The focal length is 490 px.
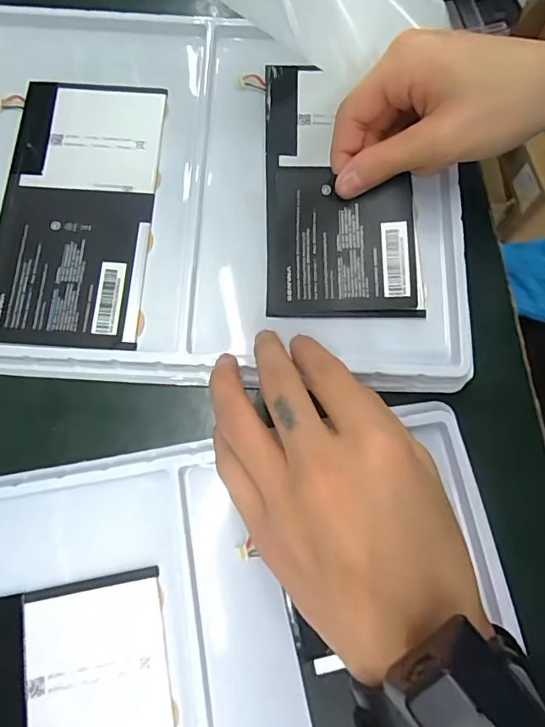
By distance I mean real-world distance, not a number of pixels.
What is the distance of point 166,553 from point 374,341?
6.39 inches

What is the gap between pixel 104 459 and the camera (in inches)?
11.30

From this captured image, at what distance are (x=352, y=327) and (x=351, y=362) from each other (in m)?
0.02

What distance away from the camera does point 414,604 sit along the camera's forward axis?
0.646ft

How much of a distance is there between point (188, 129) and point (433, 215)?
168mm

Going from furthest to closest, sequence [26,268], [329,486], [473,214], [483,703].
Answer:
[473,214] > [26,268] > [329,486] > [483,703]

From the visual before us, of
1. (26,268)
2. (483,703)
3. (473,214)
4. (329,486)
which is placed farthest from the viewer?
(473,214)

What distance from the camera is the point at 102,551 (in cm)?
27.4

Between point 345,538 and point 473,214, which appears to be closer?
point 345,538

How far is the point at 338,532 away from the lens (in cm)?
19.6

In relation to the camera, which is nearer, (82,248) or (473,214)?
(82,248)

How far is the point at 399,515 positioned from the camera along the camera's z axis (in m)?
0.20

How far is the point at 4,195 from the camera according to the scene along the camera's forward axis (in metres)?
0.28

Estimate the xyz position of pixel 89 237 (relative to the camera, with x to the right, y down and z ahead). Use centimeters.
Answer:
(-11.0, -7.6, 28.5)

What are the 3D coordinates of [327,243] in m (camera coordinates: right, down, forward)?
(0.032, -0.071, 0.284)

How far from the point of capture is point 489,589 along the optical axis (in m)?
0.28

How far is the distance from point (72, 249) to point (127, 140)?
8.0 cm

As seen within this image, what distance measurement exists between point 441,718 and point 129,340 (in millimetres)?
210

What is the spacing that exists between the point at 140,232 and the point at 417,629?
0.24m

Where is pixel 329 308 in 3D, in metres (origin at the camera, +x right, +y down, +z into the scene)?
(0.033, -0.033, 0.285)

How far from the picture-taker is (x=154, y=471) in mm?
275

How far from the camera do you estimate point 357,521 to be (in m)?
0.20
